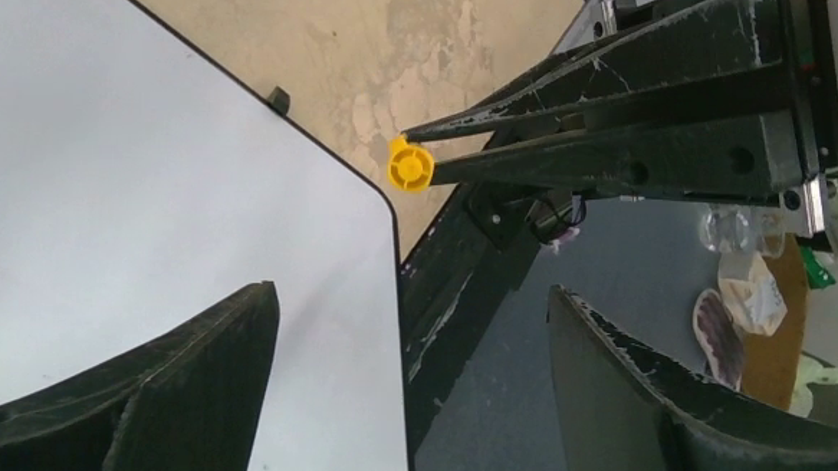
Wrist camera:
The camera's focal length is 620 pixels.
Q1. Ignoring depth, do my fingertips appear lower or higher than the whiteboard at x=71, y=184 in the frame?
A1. Lower.

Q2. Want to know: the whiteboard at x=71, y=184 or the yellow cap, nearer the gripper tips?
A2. The yellow cap.

